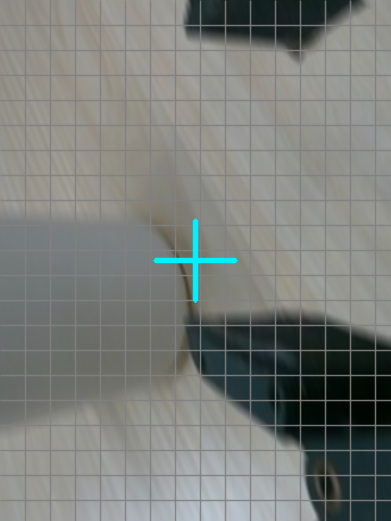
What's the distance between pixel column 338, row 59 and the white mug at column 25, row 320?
11.5 cm
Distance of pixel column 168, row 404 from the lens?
21.3 cm
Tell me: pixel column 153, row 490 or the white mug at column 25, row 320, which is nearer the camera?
the white mug at column 25, row 320
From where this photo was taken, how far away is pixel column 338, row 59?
14.3 cm
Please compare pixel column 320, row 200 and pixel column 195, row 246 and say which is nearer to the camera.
pixel column 320, row 200
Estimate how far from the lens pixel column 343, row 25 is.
14.1 cm
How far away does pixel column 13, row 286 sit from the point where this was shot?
15.3 cm
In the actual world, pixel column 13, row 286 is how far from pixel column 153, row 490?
11.7 cm
